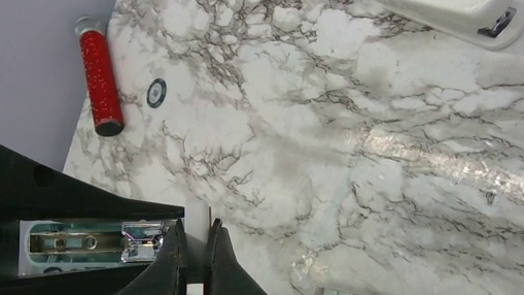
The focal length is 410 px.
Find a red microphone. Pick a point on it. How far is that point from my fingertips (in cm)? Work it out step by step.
Where the fingertips would meet: at (202, 237), depth ≈ 14.9 cm
Red microphone: at (89, 29), depth ≈ 63.8 cm
Forward = object depth - fingertip depth = 63.8 - 14.9 = 48.9 cm
Right of the fingertips ≈ -20.0 cm
Down from the fingertips ≈ -26.4 cm
Total distance = √(forward² + right² + down²) = √(48.9² + (-20.0)² + (-26.4)²) = 59.1 cm
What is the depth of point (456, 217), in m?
0.261
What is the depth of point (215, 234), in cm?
13.4
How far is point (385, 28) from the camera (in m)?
0.316
